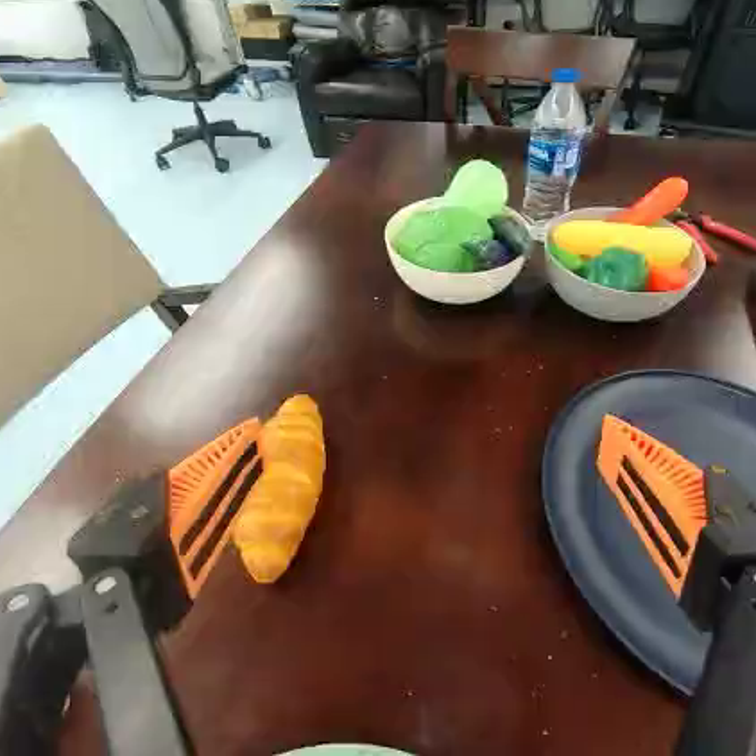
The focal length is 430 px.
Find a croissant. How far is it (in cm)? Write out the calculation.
Location: (278, 509)
Endpoints: (258, 581), (307, 396)
Size in pixels = sqrt((307 - 258)^2 + (581 - 396)^2) = 191 px
Physical size: about 14.0 cm
Depth = focal length * physical size / size in pixels = 430 * 14.0 / 191 = 31.5 cm
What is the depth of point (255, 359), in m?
0.437
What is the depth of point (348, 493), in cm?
33.6
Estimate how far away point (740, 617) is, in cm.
9.6
